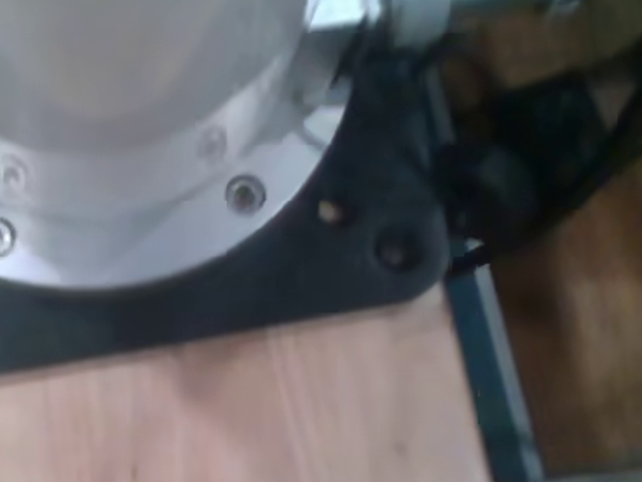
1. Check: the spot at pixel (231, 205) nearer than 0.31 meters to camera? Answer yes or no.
Yes
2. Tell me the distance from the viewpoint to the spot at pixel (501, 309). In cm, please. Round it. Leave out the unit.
106
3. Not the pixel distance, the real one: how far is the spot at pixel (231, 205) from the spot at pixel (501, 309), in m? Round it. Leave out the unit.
0.86
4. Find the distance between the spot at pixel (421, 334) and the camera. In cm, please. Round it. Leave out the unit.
26
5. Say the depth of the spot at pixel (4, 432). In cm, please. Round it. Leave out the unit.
23
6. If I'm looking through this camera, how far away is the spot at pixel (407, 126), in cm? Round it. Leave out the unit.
26
